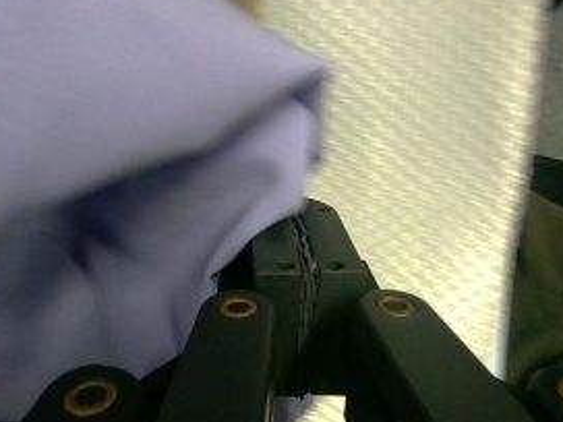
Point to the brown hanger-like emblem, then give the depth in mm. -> I'd need a view that shows the brown hanger-like emblem, and this one doesn't.
